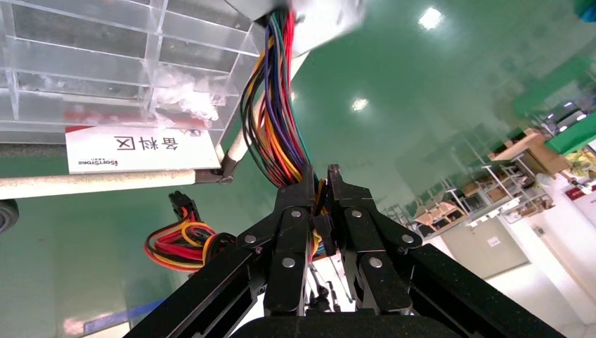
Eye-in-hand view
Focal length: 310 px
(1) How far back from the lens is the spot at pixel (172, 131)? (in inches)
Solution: 19in
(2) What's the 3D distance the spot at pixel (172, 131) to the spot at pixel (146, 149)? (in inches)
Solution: 2in
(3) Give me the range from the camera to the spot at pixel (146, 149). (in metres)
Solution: 0.43m
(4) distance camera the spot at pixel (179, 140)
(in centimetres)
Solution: 47cm
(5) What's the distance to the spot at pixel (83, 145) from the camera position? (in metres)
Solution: 0.39m
